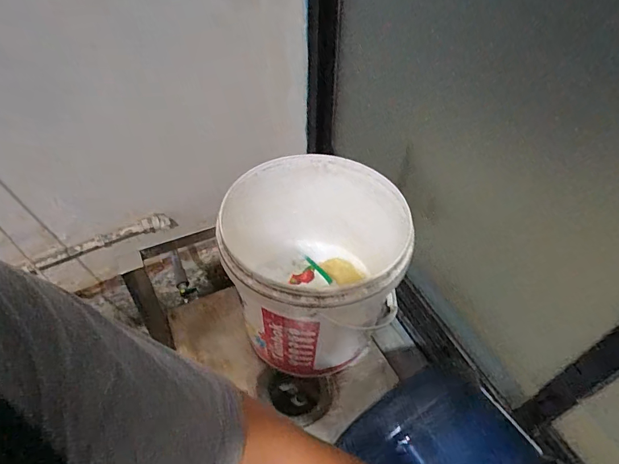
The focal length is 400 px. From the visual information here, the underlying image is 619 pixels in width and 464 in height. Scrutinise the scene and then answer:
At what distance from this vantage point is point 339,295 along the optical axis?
0.545 metres

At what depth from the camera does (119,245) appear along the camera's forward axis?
1109mm

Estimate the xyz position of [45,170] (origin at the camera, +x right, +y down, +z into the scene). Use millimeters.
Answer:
(-576, -135, 881)

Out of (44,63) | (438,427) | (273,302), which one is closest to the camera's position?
(438,427)

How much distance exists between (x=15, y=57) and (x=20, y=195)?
33.4 cm

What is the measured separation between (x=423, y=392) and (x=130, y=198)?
825mm

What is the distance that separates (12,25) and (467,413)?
2.856 feet

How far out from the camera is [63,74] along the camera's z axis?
70.5cm

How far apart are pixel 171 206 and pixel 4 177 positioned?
0.361 m

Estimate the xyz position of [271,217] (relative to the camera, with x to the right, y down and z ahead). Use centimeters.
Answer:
(-7.6, -2.9, 81.4)

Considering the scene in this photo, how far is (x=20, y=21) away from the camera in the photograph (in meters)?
0.628

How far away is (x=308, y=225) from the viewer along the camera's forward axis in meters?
0.837

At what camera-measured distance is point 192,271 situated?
4.299ft

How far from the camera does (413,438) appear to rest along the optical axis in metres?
0.466

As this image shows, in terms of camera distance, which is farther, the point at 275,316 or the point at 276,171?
the point at 276,171

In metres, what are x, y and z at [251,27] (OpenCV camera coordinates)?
(-0.101, -0.359, 0.706)

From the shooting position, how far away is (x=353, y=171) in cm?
73.5

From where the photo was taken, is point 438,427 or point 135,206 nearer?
point 438,427

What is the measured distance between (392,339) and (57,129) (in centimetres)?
81.7

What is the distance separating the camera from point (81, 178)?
0.927 m

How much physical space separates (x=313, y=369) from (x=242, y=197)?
0.354 meters

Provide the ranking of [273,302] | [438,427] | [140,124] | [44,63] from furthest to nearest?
[140,124], [44,63], [273,302], [438,427]

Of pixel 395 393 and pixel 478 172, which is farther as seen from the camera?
pixel 478 172
